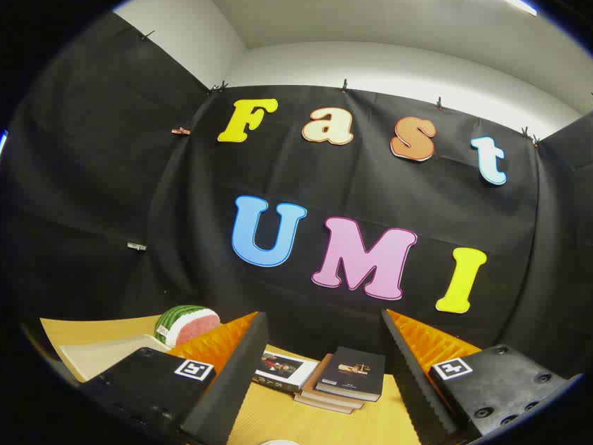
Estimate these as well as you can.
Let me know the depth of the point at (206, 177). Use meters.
1.108 meters from the camera.

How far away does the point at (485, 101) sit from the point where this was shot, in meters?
0.741 meters.

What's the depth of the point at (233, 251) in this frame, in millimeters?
Roughly 1018 millimeters.

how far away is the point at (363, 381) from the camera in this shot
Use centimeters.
It's 42.5 centimeters away.

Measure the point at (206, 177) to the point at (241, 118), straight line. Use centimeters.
About 41.7 centimeters.

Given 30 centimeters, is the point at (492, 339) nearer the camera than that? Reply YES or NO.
NO.

